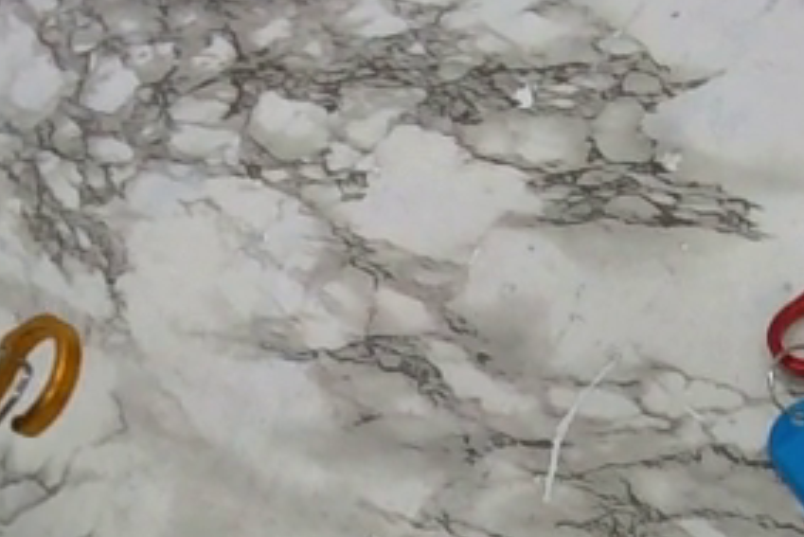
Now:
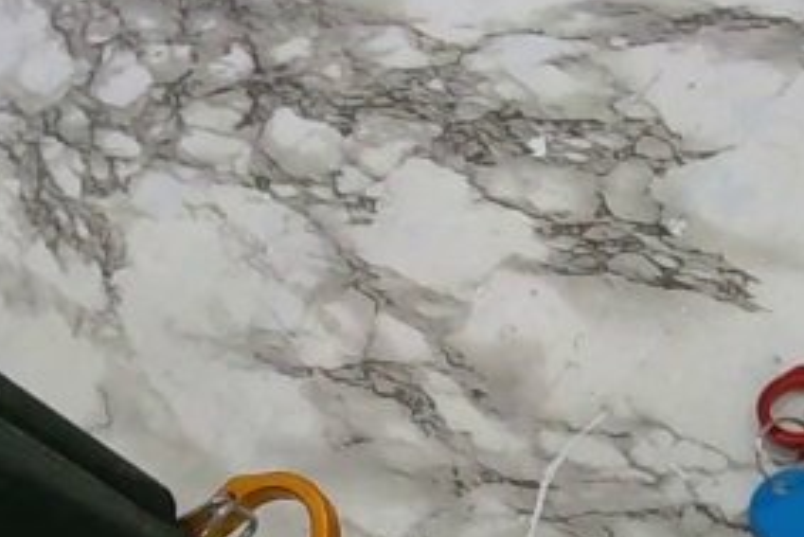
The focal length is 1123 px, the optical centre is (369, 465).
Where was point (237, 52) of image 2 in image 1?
[218, 42]
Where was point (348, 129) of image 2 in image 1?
[333, 105]
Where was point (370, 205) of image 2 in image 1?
[361, 180]
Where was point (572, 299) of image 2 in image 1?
[570, 249]
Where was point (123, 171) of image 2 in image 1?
[118, 177]
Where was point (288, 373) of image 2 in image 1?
[293, 359]
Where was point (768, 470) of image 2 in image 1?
[784, 402]
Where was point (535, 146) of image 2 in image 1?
[521, 97]
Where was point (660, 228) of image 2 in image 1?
[654, 165]
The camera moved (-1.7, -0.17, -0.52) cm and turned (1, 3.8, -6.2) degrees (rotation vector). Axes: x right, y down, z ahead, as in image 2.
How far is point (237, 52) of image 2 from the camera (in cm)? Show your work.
Same point in image 1: (218, 42)
Lens distortion: small
Without the rotation = (218, 42) rotated by (-1, -3.8, 6.2) degrees = (189, 42)
Shift in x = 189 - 237 = -48 px
Pixels from centre = 189 - 369 = -180 px
Depth = (focal length * move right - pixels from centre * move ahead) / shift = (1123 * (-1.7) - (-180) * (-0.52)) / (-48) = (-1909.1 - 93.6) / (-48) = -2002.7 / (-48) = 41.7 cm
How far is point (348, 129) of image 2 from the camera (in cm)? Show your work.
Same point in image 1: (333, 105)
Lens distortion: small
Without the rotation = (333, 105) rotated by (-1, -3.8, 6.2) degrees = (297, 120)
Shift in x = 297 - 348 = -51 px
Pixels from centre = 297 - 369 = -72 px
Depth = (focal length * move right - pixels from centre * move ahead) / shift = (1123 * (-1.7) - (-72) * (-0.52)) / (-51) = (-1909.1 - 37.44) / (-51) = -1946.54 / (-51) = 38.2 cm
